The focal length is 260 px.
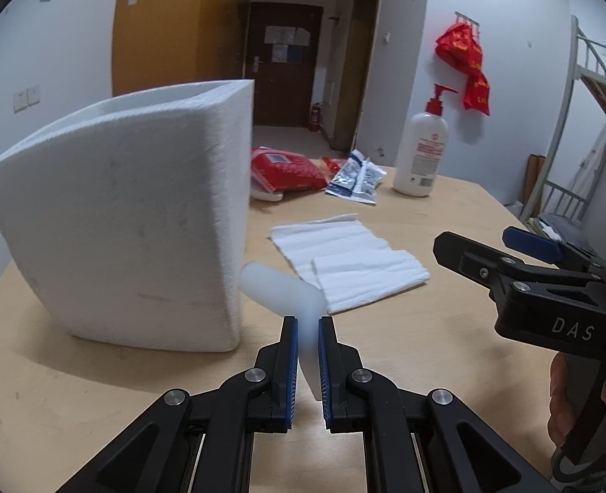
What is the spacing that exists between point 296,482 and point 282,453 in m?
0.021

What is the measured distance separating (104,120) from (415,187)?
42.9 cm

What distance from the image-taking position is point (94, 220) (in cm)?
9.2

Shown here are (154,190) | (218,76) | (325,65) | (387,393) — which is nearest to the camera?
(387,393)

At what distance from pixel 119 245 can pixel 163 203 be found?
36 millimetres

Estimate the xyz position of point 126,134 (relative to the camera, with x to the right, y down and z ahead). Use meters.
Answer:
(-0.064, -0.042, 0.073)

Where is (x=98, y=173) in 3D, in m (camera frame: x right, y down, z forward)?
(-0.083, -0.031, 0.079)

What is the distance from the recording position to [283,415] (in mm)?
65

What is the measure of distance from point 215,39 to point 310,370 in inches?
85.02

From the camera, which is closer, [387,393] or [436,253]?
[387,393]

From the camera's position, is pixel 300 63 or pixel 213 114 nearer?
pixel 213 114

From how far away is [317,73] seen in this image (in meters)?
3.297

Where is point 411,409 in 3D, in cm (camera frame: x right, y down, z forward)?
(3.3, 5.0, 6.4)

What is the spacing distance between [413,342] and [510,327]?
0.451 feet

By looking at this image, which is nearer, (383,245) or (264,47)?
(383,245)

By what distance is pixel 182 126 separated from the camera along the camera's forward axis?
0.253 feet

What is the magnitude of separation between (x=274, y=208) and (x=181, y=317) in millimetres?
220

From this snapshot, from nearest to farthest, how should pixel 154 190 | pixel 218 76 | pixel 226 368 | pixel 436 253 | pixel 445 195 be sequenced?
pixel 154 190 < pixel 436 253 < pixel 226 368 < pixel 445 195 < pixel 218 76

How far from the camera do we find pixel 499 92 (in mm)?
1225

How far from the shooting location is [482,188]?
54.1 centimetres

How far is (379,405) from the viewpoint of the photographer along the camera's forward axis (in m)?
0.063

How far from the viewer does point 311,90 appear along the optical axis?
3.464m

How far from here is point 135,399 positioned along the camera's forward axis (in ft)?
0.428
